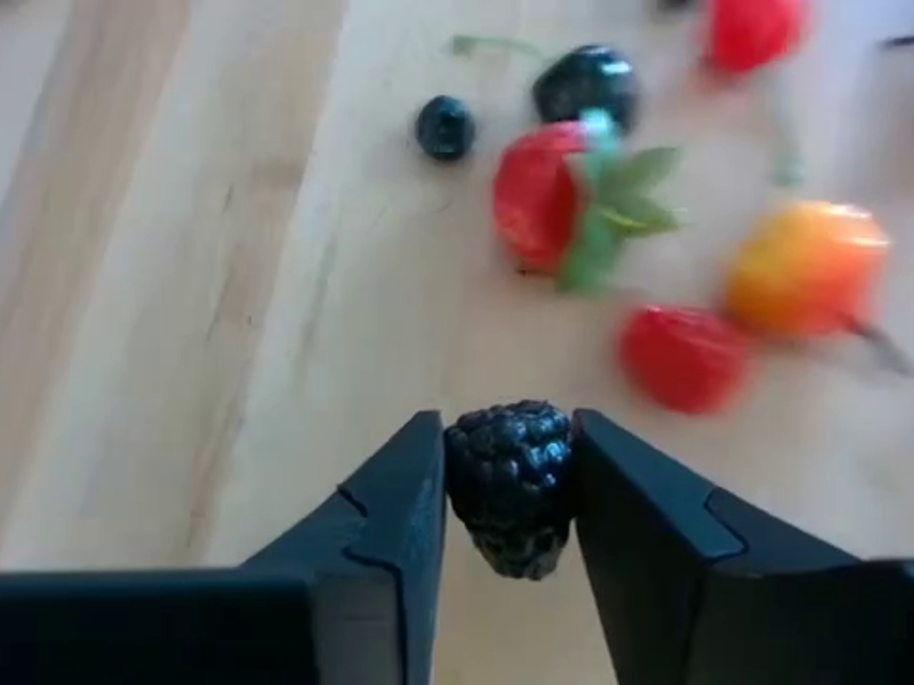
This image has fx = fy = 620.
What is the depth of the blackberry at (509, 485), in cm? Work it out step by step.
True span ≈ 2.7 cm
Edge pixels: (509, 404), (509, 577)
Span in pixels = 577 - 404 = 173 px
Distance = focal length * true span / span in pixels = 620 * 2.7 / 173 = 9.7 cm
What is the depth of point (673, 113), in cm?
15.9
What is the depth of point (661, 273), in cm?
14.7
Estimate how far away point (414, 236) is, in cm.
15.0
